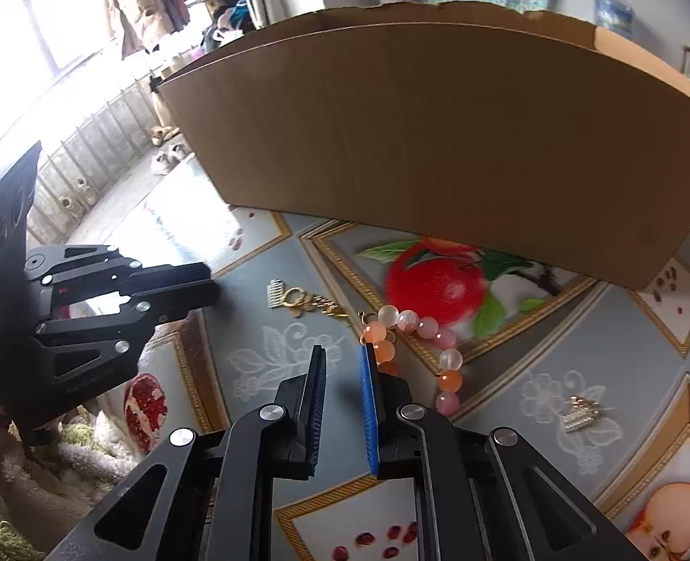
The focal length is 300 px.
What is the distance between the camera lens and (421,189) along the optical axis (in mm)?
132

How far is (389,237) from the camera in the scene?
6.56 inches

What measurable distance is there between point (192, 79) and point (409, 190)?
0.131 meters

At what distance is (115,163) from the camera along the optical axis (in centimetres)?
169.1

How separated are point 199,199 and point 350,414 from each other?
22.5cm

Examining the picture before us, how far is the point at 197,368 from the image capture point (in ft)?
0.474

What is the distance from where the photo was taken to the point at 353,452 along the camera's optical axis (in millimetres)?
107

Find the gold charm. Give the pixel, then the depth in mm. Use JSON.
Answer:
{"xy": [297, 298], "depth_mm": 157}

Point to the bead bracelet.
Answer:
[416,342]

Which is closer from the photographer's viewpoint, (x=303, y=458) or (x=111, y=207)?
(x=303, y=458)

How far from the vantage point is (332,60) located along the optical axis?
0.090 meters

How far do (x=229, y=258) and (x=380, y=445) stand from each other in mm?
156

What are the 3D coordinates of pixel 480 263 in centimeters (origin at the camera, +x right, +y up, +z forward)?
(7.0, 0.9, 14.4)

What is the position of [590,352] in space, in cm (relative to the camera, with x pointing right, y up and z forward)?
(11.5, -3.4, 10.2)

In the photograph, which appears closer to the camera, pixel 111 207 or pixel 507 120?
pixel 507 120

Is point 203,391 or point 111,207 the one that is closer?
point 203,391

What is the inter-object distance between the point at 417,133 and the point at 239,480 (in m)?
0.127

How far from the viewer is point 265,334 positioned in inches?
5.84

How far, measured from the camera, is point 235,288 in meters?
0.171
